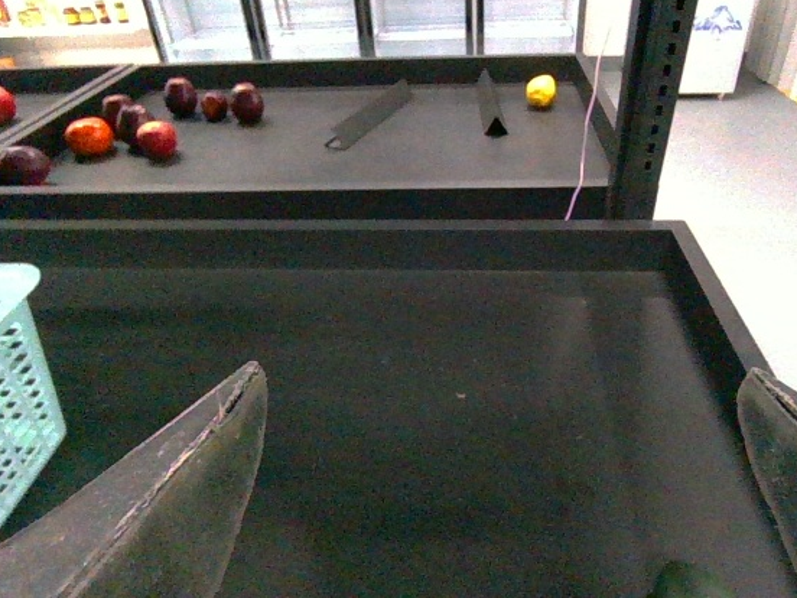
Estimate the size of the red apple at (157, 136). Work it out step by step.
Real span ≈ 7.9 cm
Edges: (157, 120), (157, 159)
Span in the image = 159 - 120 = 39 px
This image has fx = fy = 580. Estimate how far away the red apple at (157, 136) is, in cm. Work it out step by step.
Depth = focal length × real span / span in the image = 580 × 7.9 / 39 = 117.5 cm
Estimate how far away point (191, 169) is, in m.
1.11
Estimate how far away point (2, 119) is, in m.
1.34
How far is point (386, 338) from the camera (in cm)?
70.2
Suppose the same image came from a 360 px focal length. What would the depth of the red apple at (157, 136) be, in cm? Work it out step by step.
Depth = focal length × real span / span in the image = 360 × 7.9 / 39 = 72.9 cm
